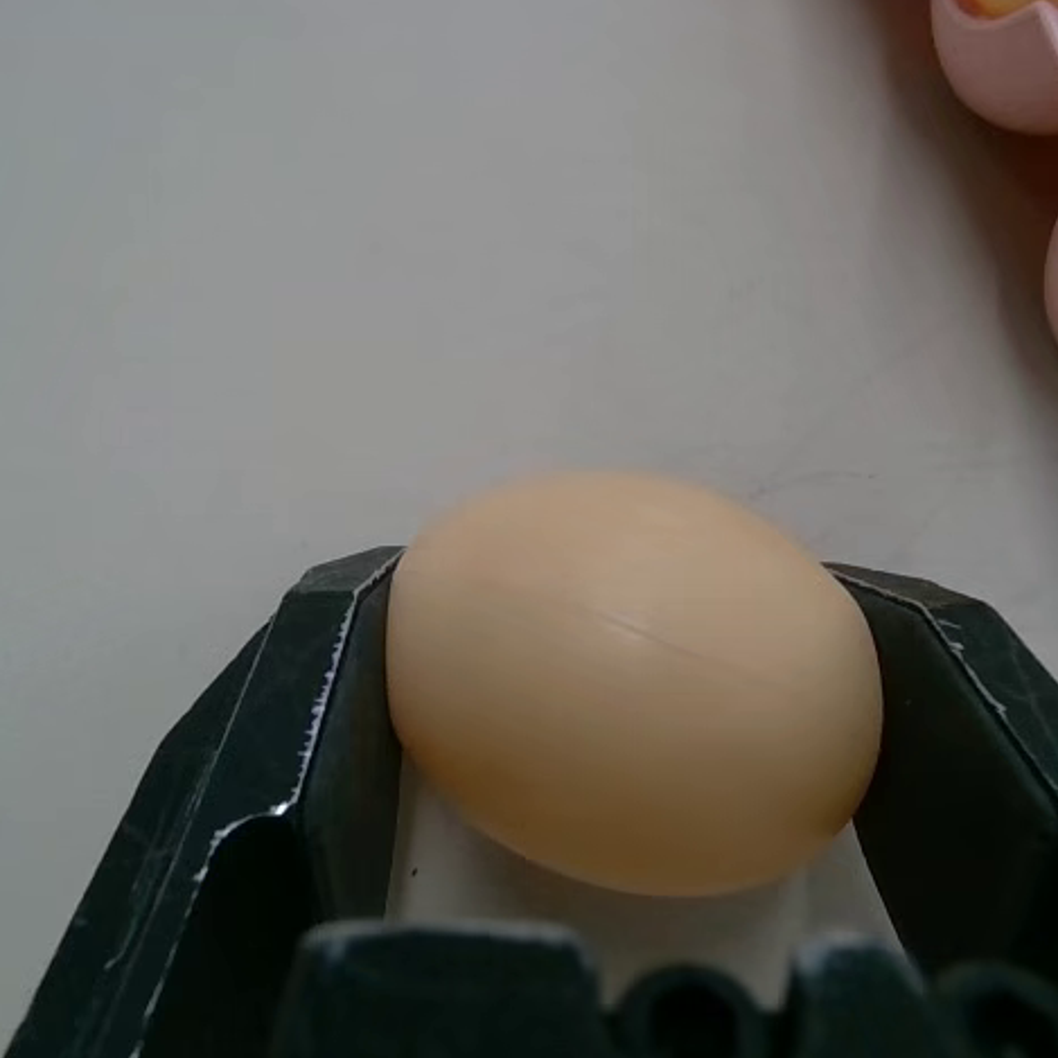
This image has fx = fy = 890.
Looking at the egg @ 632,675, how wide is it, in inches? 1.7 in
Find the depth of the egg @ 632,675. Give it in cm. 7.1 cm
